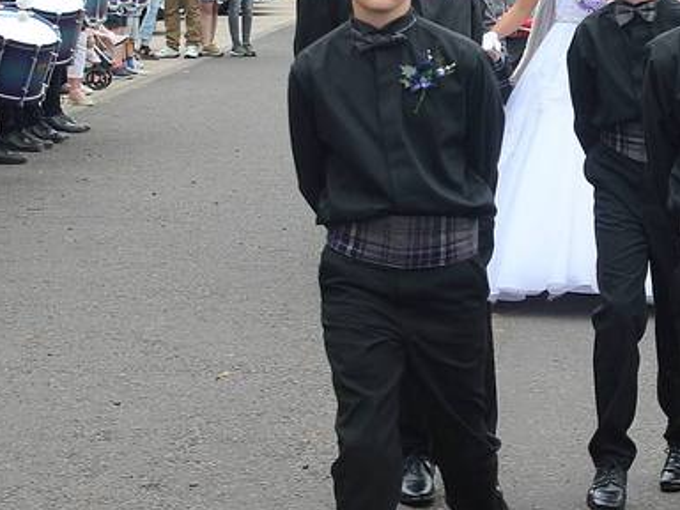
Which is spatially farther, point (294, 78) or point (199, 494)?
point (199, 494)

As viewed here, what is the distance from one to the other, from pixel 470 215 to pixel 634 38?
162 cm

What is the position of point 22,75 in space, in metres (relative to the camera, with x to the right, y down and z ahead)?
(-2.05, -1.17, 13.87)

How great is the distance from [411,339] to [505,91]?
18.2 feet

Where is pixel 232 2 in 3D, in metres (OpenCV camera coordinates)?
(-1.27, -3.00, 25.26)

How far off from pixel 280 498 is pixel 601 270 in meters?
1.18

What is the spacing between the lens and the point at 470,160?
503cm

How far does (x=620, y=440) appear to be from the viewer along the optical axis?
631 centimetres

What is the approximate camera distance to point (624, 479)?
628cm

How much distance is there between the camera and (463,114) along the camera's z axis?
4.96m

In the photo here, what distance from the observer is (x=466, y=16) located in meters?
7.08

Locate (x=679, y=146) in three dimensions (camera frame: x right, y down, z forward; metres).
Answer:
(0.79, -0.25, 4.91)

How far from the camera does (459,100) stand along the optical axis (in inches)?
195

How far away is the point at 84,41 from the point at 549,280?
31.5 ft

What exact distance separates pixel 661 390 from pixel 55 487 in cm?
189

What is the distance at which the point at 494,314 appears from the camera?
9292 mm

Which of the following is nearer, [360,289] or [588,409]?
[360,289]

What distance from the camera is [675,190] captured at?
486cm

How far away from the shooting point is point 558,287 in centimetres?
929

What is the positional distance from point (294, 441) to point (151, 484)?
66cm
